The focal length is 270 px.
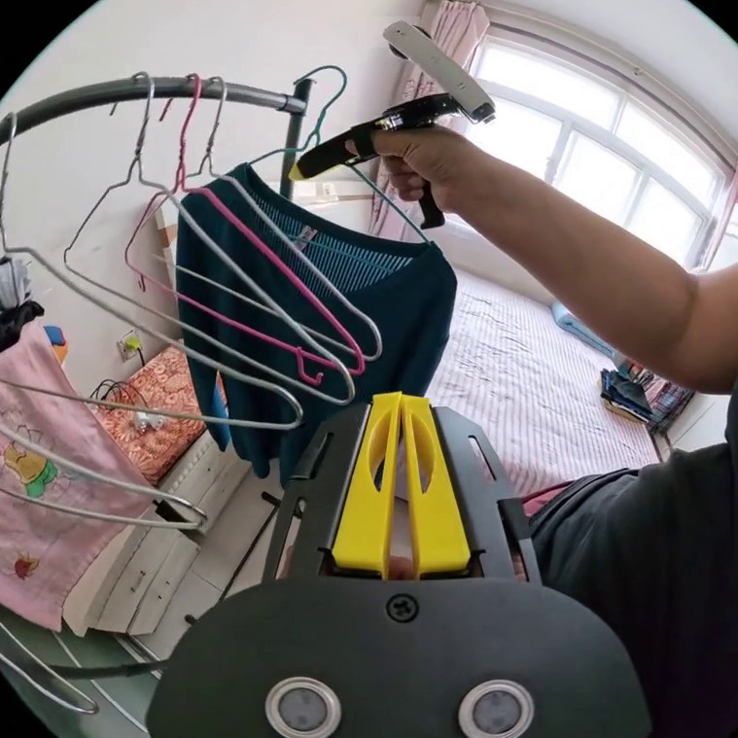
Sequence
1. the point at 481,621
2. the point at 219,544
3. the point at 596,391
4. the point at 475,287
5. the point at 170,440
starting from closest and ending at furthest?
the point at 481,621 → the point at 170,440 → the point at 219,544 → the point at 596,391 → the point at 475,287

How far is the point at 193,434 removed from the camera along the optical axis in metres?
1.132

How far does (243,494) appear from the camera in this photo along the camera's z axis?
5.411 ft

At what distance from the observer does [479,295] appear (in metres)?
2.641

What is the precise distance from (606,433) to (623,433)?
232 mm

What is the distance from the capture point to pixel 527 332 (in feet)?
7.335

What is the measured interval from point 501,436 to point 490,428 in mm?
71

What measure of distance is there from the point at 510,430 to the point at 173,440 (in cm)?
170.4

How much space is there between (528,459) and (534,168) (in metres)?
3.436

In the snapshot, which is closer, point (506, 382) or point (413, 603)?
point (413, 603)

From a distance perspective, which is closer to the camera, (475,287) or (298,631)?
(298,631)

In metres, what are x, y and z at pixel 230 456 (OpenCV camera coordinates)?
(-0.830, 0.498, 1.468)

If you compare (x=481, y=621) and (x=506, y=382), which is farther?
(x=506, y=382)

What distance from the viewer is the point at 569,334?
2.447 metres

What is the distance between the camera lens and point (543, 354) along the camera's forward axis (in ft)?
6.573

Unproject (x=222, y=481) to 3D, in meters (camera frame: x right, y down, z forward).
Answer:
(-0.899, 0.651, 1.435)

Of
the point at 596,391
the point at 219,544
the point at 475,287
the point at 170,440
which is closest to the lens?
the point at 170,440

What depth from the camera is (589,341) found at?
95.79 inches

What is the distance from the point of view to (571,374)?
186.1 centimetres

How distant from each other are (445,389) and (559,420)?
2.597ft

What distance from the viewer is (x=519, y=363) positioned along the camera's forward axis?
183.4 cm

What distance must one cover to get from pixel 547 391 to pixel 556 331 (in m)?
1.205

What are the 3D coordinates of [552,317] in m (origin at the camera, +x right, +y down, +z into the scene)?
(2.091, -0.643, 2.702)
